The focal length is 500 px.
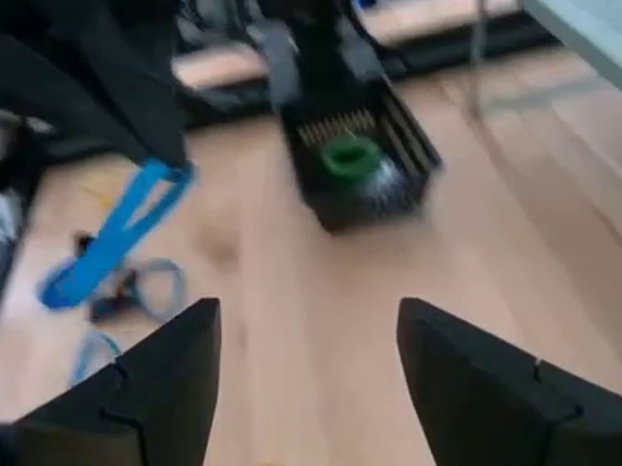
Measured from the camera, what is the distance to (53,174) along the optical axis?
577 millimetres

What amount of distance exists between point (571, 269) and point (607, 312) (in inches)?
1.53

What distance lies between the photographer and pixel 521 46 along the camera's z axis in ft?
1.87

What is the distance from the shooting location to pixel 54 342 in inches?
15.99

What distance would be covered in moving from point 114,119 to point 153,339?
11.7cm

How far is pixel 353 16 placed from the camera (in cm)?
52.0

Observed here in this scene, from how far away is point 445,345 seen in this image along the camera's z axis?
0.283 feet

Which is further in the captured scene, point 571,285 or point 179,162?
point 571,285

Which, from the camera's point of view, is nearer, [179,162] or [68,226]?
[179,162]

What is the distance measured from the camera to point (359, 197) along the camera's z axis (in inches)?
15.88

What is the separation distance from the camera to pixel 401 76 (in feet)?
1.88

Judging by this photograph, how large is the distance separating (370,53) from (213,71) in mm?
225

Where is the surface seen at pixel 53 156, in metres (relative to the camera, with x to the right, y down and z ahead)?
(-0.310, -0.092, 0.576)

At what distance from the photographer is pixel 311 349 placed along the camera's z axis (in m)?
0.36

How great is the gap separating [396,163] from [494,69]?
0.18 meters

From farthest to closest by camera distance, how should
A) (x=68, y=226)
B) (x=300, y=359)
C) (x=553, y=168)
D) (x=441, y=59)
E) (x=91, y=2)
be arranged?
(x=441, y=59), (x=68, y=226), (x=553, y=168), (x=300, y=359), (x=91, y=2)

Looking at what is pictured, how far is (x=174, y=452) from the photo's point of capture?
0.07 m

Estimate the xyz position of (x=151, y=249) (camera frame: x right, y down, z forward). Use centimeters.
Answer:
(-15.1, 1.6, 46.2)

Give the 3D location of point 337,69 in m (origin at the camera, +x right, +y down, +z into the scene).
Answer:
(0.027, -0.172, 0.534)

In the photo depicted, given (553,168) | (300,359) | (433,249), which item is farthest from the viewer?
(553,168)

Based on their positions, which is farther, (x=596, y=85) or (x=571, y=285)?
(x=596, y=85)

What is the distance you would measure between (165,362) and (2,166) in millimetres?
207

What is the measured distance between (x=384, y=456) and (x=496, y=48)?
454 mm
